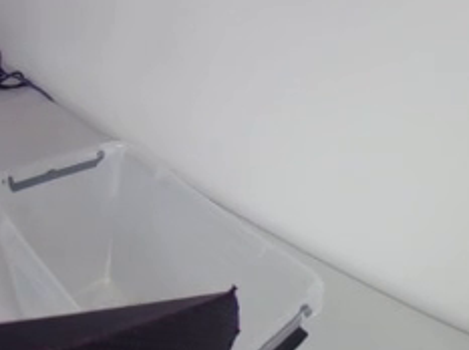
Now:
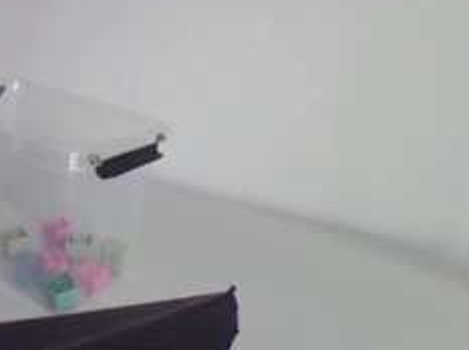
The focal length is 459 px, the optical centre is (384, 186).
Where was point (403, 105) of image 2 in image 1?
out of view
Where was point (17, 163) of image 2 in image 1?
out of view
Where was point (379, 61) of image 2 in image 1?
out of view
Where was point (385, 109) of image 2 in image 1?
out of view
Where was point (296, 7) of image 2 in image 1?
out of view
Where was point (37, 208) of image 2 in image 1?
out of view
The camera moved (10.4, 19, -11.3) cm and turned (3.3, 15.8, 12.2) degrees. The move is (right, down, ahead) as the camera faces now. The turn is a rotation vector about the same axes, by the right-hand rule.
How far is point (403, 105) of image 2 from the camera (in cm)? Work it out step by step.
Same point in image 1: out of view, so can't triangulate
Depth by eye ≈ 75.8 cm
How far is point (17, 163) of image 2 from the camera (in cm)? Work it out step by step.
Same point in image 1: out of view, so can't triangulate
Depth by eye ≈ 29.9 cm
